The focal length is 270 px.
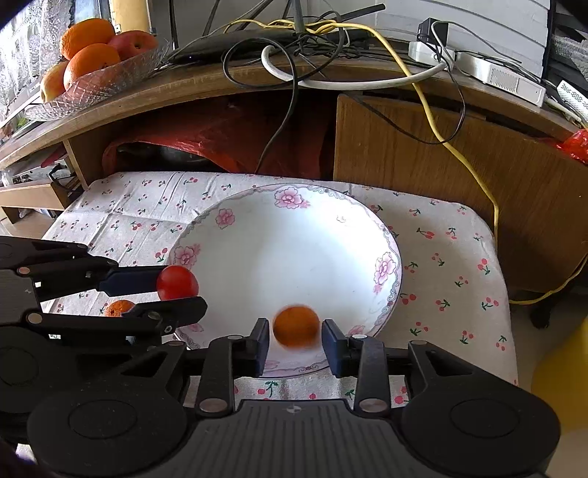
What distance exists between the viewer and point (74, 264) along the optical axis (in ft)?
0.39

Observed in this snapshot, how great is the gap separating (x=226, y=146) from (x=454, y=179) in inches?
11.15

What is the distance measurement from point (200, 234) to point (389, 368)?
0.661 feet

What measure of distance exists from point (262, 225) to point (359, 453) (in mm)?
232

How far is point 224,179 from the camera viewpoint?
1.016 ft

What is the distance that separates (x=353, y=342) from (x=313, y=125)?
0.40 meters

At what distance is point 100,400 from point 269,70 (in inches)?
10.15

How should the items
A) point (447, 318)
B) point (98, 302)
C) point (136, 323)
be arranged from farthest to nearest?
point (98, 302) → point (447, 318) → point (136, 323)

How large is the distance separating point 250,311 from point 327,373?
0.242 ft

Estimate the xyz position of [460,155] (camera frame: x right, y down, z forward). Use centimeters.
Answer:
(15.5, -9.7, 20.9)

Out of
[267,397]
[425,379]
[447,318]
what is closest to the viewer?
[425,379]

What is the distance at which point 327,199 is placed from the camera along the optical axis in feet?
0.82

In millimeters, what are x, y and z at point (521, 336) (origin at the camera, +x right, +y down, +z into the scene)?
(479, 164, 415)

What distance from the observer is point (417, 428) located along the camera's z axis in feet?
0.15

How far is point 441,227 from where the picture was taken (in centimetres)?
24.6

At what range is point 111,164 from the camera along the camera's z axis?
362 mm

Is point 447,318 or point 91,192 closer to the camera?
point 447,318

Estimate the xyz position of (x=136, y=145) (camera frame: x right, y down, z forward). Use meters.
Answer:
(-0.254, -0.182, 0.354)

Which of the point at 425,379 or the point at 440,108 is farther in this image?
the point at 440,108

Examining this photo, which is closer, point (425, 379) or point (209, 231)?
point (425, 379)

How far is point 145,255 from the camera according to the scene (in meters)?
0.25

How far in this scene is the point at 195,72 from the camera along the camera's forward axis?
238 mm

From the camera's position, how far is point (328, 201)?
0.25 m
